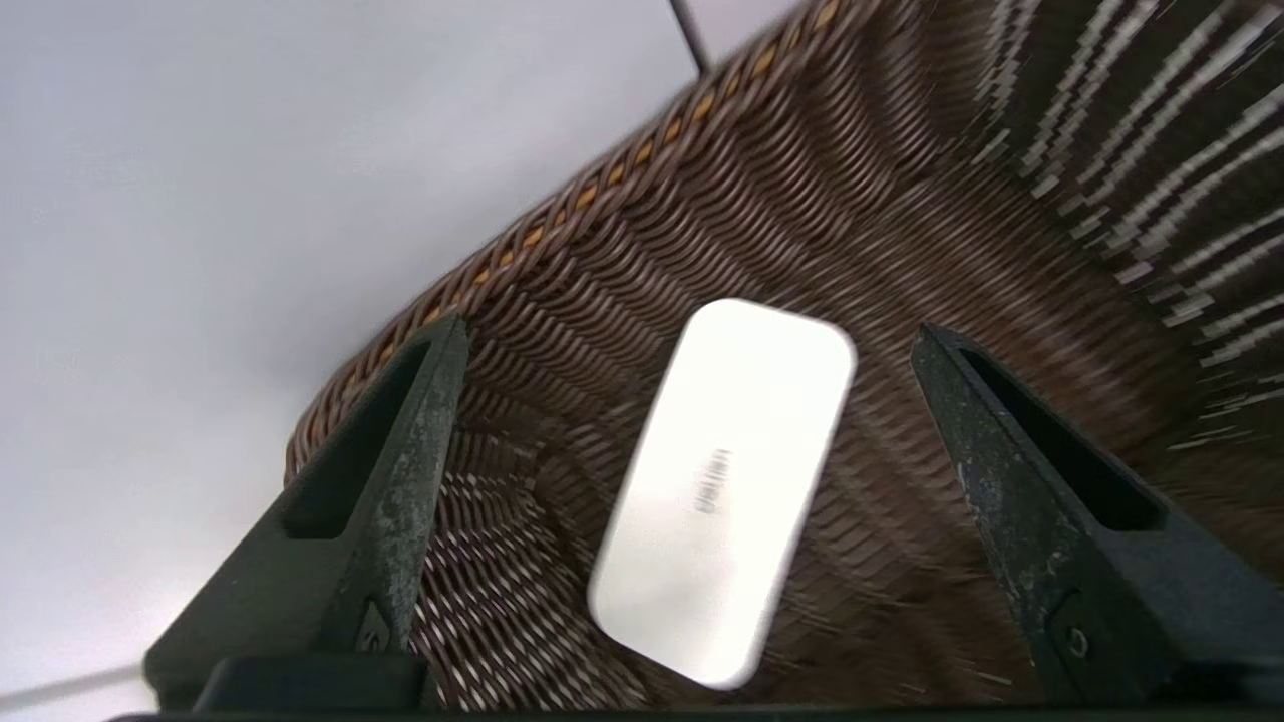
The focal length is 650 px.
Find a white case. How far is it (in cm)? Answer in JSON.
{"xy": [728, 457], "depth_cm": 22.3}
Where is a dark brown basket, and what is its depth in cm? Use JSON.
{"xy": [987, 168], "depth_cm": 24.3}
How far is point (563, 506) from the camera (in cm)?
28.1
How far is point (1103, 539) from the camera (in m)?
0.07
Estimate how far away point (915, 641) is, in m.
0.21
